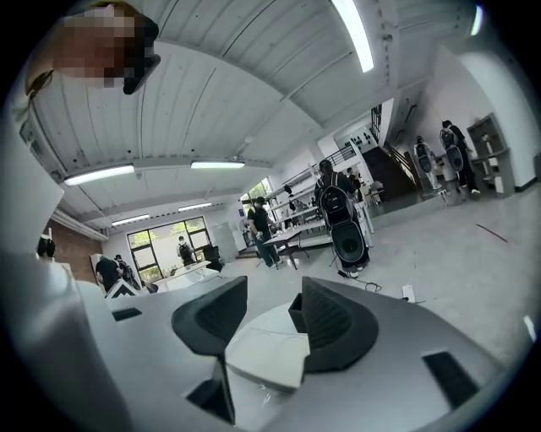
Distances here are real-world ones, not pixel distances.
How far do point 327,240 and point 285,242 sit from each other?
1.15 metres

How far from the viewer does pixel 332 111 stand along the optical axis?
7.376 feet

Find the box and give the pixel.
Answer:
[266,353]

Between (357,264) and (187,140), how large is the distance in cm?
326.4

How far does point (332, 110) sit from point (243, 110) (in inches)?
77.65

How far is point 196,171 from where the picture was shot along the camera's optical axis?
2719 millimetres

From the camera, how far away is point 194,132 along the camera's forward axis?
1714 mm

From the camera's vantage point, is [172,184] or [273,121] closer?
[273,121]

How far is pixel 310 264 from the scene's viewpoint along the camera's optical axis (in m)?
2.26

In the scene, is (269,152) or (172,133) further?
(269,152)

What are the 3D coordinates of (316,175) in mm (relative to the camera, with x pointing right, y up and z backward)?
(1030, 939, -2842)

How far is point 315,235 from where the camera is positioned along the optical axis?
348.2 centimetres

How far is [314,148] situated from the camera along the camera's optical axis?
2.94 m

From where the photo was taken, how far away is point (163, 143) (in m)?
1.58

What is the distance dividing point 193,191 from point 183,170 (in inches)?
50.05

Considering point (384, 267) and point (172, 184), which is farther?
point (172, 184)

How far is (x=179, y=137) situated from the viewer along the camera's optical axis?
1.66 metres

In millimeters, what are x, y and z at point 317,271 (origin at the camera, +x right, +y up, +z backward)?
(733, -928, -1935)
